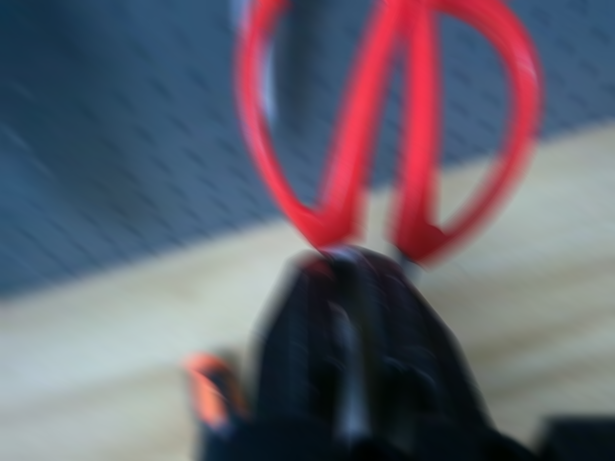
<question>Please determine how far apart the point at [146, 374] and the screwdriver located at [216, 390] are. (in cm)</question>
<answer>Approximately 7.8cm</answer>
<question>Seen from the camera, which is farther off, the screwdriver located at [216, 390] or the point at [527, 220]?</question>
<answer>The point at [527, 220]</answer>
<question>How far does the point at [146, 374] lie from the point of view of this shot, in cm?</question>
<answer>Approximately 26.6cm</answer>
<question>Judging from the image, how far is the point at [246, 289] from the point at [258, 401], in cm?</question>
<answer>Approximately 23.3cm</answer>
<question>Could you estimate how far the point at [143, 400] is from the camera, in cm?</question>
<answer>Approximately 25.4cm</answer>
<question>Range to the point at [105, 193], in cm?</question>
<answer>Approximately 28.2cm</answer>
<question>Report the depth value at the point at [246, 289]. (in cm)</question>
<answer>Approximately 29.1cm</answer>
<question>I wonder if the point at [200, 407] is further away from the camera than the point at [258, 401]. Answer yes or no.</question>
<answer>Yes</answer>
